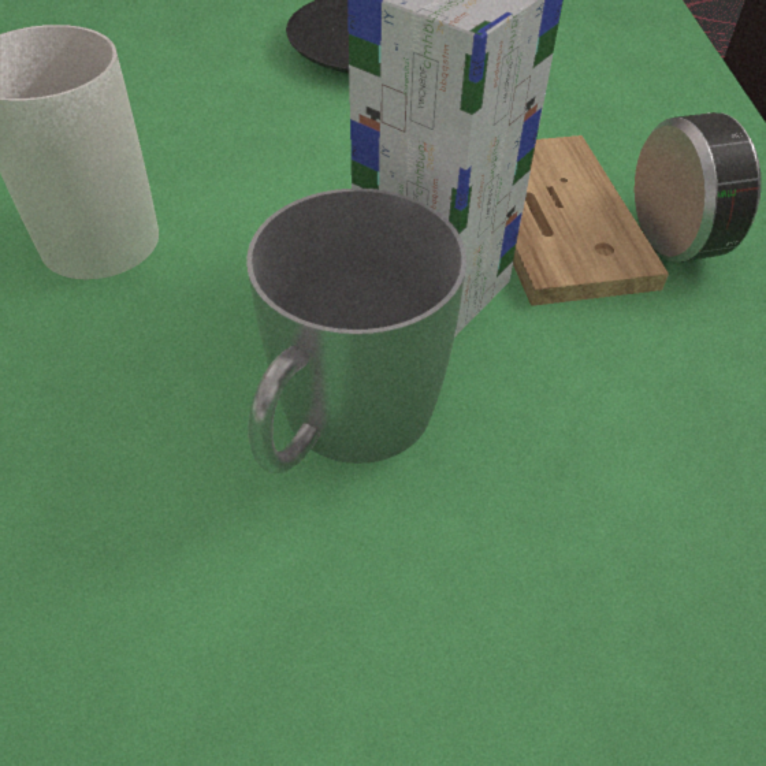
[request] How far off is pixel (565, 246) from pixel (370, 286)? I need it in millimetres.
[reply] 142 millimeters.
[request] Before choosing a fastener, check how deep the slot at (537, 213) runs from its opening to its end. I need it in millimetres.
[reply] 12 millimeters.
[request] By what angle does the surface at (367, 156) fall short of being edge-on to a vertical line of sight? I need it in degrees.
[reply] 0°.
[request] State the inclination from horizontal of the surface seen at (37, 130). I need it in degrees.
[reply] 90°.
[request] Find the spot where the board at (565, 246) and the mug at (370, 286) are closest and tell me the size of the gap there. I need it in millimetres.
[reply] 84 millimeters.
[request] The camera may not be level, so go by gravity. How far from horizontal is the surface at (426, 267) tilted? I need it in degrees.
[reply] 88°.
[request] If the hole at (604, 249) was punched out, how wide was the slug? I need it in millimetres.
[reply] 12 millimeters.
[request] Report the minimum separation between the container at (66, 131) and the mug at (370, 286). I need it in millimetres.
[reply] 126 millimeters.
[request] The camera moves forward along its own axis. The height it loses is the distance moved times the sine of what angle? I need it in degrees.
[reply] 50°.
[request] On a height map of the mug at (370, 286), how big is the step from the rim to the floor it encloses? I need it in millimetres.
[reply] 98 millimeters.
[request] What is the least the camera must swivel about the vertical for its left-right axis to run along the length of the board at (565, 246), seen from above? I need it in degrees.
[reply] 80°.
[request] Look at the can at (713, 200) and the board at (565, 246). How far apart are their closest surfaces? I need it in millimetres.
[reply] 6 millimeters.
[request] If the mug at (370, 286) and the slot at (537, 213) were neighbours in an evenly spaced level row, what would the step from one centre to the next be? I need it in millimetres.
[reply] 183 millimeters.
